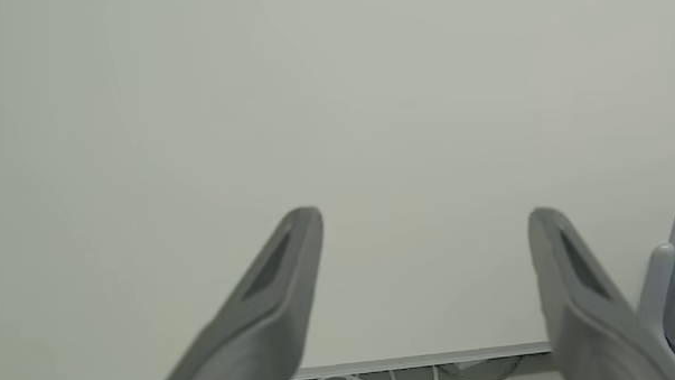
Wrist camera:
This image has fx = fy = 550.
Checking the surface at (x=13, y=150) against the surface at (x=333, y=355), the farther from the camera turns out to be the surface at (x=333, y=355).
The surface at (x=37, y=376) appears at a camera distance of 0.74 m.
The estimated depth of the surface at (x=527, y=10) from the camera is 0.60 m.
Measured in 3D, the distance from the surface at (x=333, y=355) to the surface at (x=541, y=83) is 0.46 m.
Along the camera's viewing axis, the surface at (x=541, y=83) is 0.64 m out.
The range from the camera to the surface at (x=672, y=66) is 0.64 m.
